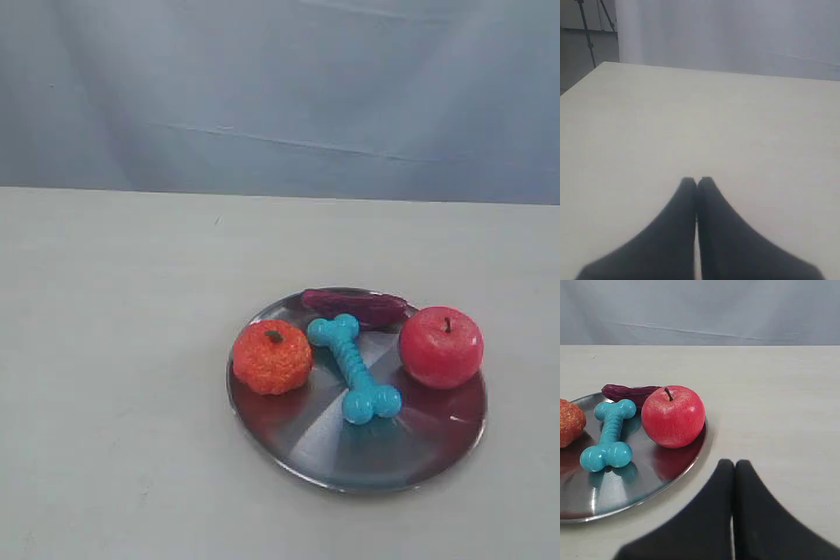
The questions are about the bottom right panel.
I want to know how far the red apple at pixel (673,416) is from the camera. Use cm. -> about 35.0 cm
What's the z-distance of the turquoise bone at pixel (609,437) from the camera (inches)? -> about 14.9 in
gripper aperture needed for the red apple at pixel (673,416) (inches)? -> about 3.2 in
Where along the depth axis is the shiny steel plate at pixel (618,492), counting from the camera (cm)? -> about 33.1 cm
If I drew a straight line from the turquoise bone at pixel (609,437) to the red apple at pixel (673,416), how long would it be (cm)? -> about 9.7 cm
